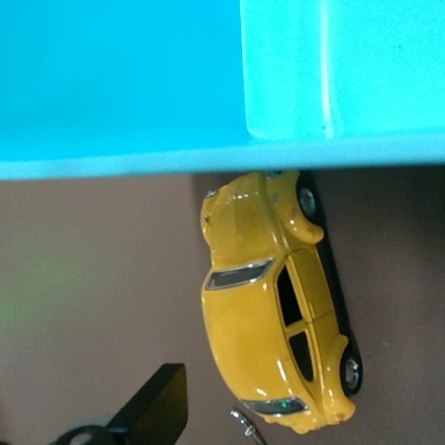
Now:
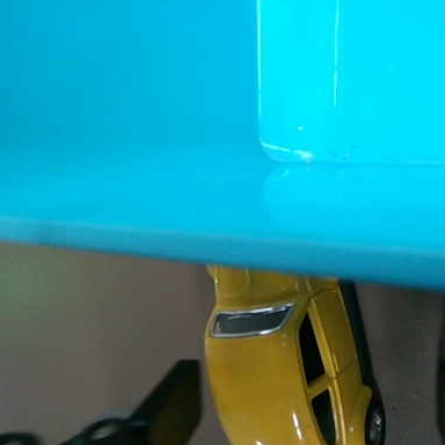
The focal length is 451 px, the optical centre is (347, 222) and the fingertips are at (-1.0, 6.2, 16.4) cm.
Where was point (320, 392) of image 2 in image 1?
[297, 333]
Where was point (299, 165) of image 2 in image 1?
[278, 142]
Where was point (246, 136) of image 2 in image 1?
[231, 120]
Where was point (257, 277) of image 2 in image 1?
[244, 239]
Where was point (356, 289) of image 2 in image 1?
[333, 253]
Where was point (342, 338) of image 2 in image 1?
[318, 291]
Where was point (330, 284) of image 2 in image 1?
[308, 245]
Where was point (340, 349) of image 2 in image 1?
[316, 299]
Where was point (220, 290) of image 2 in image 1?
[215, 254]
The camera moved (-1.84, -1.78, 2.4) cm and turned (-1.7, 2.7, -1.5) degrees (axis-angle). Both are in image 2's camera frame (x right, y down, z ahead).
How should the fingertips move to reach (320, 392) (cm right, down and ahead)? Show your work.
Match in image 1: (297, 333)
Lens distortion: small
Corrected for the turn = (297, 333) rotated by (1.7, -2.7, 1.5) degrees = (273, 318)
Disparity in y = 318 − 392 = -74 px
Pixels from centre = 318 − 222 = 96 px
Depth = (focal length × move down − pixels from centre × move ahead) / disparity = (451 × (-1.78) − 96 × 2.4) / (-74) = (-802.78 − 230.4) / (-74) = -1033.18 / (-74) = 14.0 cm
Right of the camera = (x − centre x) × depth / focal length = (320 − 347) × 14.0 / 451 = -0.8 cm
Down from the camera = (y − centre y) × depth / focal length = (392 − 222) × 14.0 / 451 = 5.3 cm
Offset = (right, down, depth) − fingertips = (-0.8, 5.3, 14.0) − (-1.0, 6.2, 16.4) = (0.2, -0.9, -2.4) cm
Between the fingers? maybe
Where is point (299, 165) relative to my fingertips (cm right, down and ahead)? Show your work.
Match in image 1: (278, 142)
Lens distortion: small
Corrected for the turn = (278, 142) rotated by (1.7, -2.7, 1.5) degrees = (258, 125)
Disparity in x = 258 − 299 = -41 px
Pixels from centre = 258 − 347 = -89 px
Depth = (focal length × move right − pixels from centre × move ahead) / disparity = (451 × (-1.84) − (-89) × 2.4) / (-41) = (-829.84 − (-213.6)) / (-41) = -616.24 / (-41) = 15.0 cm
Right of the camera = (x − centre x) × depth / focal length = (299 − 347) × 15.0 / 451 = -1.6 cm
Down from the camera = (y − centre y) × depth / focal length = (165 − 222) × 15.0 / 451 = -1.9 cm
Offset = (right, down, depth) − fingertips = (-1.6, -1.9, 15.0) − (-1.0, 6.2, 16.4) = (-0.6, -8.1, -1.4) cm
Between the fingers? no
